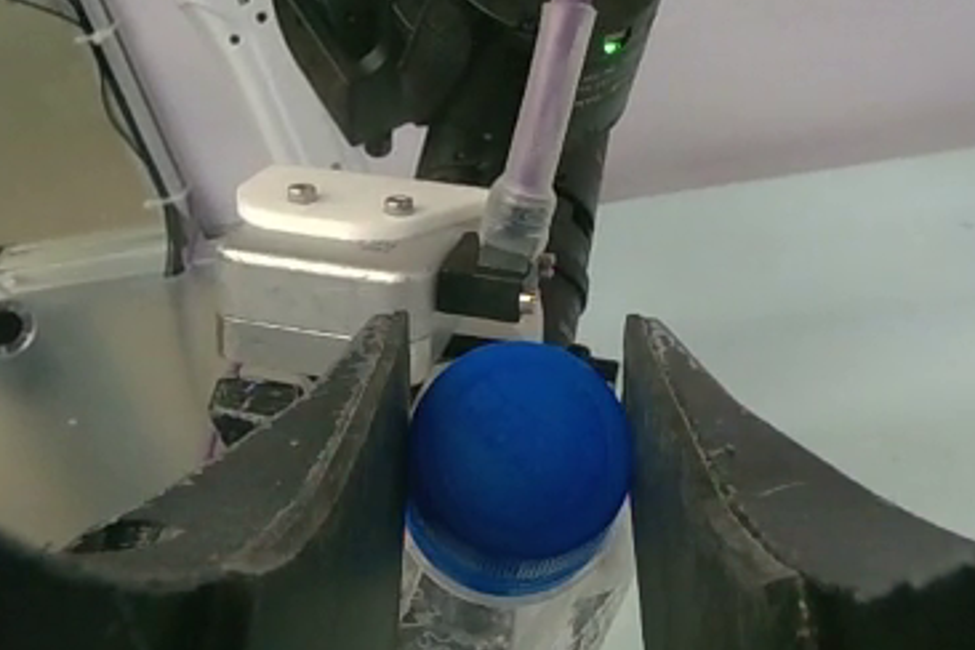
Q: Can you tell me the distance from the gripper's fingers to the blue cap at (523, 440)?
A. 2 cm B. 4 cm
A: A.
